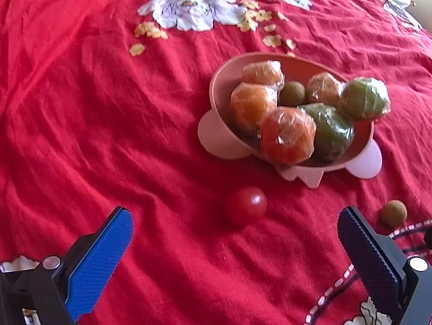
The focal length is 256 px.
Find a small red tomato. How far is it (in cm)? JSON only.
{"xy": [247, 202], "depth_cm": 16.2}
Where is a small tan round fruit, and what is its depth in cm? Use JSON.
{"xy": [393, 213], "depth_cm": 17.6}
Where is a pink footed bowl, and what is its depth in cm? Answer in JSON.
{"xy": [222, 83], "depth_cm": 22.7}
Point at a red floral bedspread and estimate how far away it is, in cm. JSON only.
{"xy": [68, 83], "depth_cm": 21.2}
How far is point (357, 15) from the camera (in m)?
0.417
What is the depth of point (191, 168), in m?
0.184
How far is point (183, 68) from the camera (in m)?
0.240
